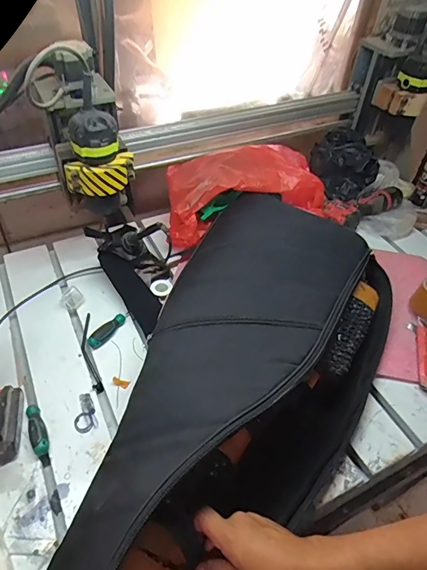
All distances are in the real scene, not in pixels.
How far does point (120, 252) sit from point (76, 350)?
0.211 metres

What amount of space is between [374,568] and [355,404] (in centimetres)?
28.2

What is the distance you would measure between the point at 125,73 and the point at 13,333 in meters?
2.273

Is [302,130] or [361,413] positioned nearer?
[361,413]

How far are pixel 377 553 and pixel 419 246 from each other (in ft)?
2.391

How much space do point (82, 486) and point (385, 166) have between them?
0.977 meters

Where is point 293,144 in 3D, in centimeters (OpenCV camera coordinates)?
(20.2, -35.7, 103.6)

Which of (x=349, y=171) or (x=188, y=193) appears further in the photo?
(x=349, y=171)

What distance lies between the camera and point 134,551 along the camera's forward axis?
0.431 m

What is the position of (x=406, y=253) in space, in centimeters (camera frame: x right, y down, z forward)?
(43.6, -7.1, 92.7)

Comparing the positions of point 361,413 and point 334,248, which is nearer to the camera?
point 361,413

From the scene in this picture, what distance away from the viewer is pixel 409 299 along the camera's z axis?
0.821 metres

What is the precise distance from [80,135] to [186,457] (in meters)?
0.489

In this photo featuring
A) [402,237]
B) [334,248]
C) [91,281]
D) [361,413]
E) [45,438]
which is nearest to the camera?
[45,438]

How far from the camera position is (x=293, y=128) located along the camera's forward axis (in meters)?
1.009

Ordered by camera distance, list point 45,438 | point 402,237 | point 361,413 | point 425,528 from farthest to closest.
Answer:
point 402,237
point 361,413
point 45,438
point 425,528

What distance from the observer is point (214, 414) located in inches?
18.42

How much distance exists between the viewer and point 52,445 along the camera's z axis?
59.5cm

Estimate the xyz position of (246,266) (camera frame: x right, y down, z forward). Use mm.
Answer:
(55, -30, 676)

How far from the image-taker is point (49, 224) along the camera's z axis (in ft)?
3.390

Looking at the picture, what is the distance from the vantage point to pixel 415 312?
2.583ft

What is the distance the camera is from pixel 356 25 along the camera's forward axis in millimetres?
1137

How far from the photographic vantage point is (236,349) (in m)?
0.545
